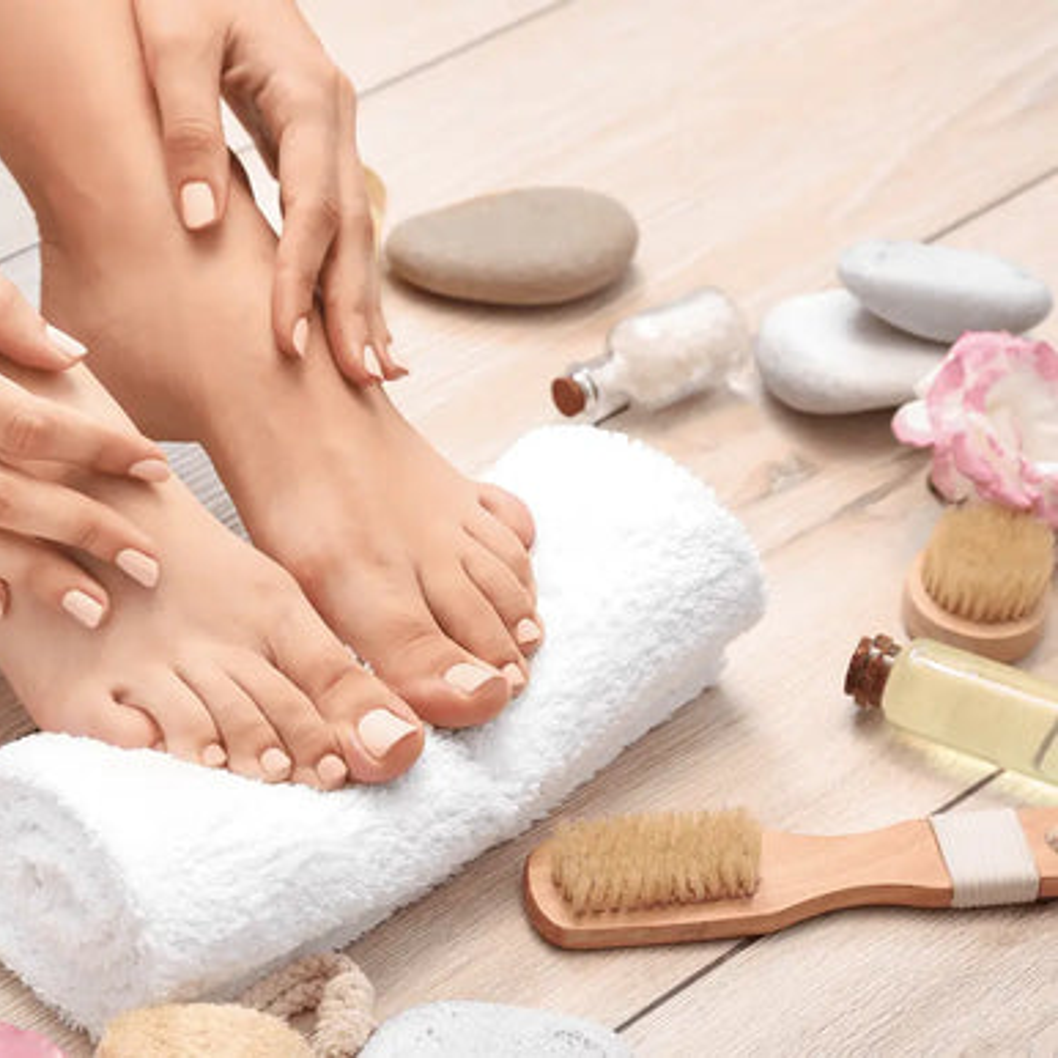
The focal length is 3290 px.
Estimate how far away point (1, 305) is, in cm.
95.7
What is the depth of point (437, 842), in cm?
95.2
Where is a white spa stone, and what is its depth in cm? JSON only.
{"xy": [944, 289], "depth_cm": 113.2}
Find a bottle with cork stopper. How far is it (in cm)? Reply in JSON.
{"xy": [960, 703], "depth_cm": 100.1}
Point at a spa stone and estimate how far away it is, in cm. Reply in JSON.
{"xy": [516, 248], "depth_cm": 120.6}
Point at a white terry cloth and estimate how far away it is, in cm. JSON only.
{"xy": [349, 856], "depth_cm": 93.3}
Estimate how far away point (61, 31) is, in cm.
103.2
